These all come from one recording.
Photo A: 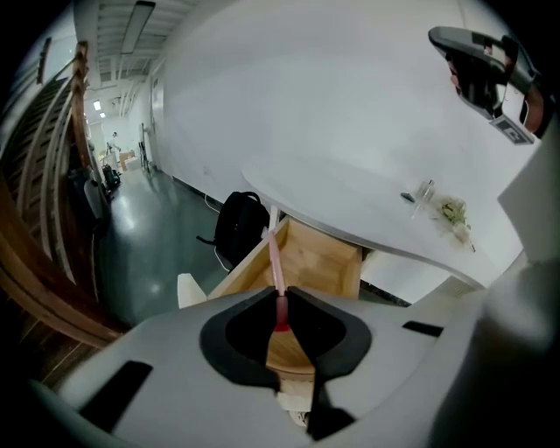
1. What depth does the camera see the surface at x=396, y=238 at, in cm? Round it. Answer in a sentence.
The estimated depth of the surface at x=396, y=238 from the camera is 15 cm.
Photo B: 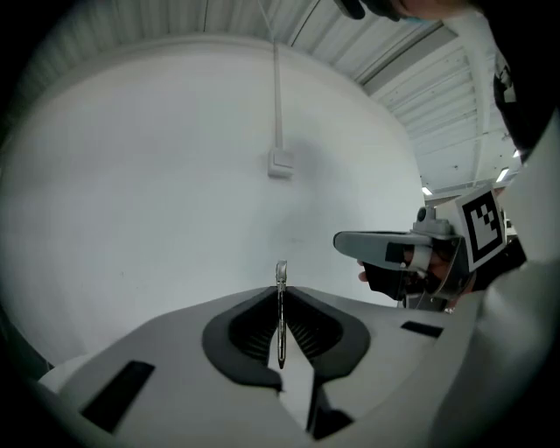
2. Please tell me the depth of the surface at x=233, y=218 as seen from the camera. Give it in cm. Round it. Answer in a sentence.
In this image, the depth of the surface at x=233, y=218 is roughly 37 cm.
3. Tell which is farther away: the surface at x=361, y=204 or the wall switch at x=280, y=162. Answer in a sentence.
Of the surface at x=361, y=204 and the wall switch at x=280, y=162, the more distant from the viewpoint is the surface at x=361, y=204.
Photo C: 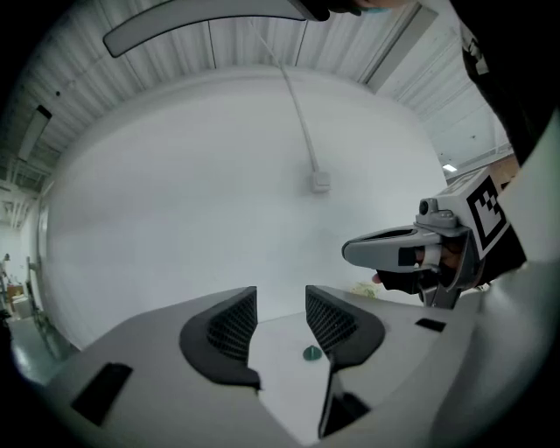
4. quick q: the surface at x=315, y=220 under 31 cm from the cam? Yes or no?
No.
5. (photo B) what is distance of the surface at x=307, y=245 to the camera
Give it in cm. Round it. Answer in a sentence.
From where the picture was taken, the surface at x=307, y=245 is about 46 cm away.
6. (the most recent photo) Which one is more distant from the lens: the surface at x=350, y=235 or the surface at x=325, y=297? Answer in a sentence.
From the camera's viewpoint, the farther of the surface at x=350, y=235 and the surface at x=325, y=297 is the surface at x=350, y=235.
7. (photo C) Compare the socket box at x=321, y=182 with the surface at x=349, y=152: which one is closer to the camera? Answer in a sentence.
The nearer to the camera, of the socket box at x=321, y=182 and the surface at x=349, y=152, is the socket box at x=321, y=182.
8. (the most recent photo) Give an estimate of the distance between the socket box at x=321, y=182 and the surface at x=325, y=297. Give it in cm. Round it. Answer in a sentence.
The real-world distance between the socket box at x=321, y=182 and the surface at x=325, y=297 is approximately 56 cm.
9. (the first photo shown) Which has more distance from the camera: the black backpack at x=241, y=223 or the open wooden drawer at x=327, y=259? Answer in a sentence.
Of the pair the open wooden drawer at x=327, y=259 and the black backpack at x=241, y=223, the one farther out is the black backpack.
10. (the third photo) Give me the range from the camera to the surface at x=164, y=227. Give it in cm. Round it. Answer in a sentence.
As far as I can tell, the surface at x=164, y=227 is 48 cm from the camera.
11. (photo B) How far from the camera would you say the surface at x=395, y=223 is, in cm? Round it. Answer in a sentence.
From the lens, the surface at x=395, y=223 is about 71 cm away.
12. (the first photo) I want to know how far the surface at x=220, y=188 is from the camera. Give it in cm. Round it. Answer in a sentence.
The distance between the lens and the surface at x=220, y=188 is 126 cm.
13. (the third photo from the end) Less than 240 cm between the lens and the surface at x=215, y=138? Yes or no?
Yes.
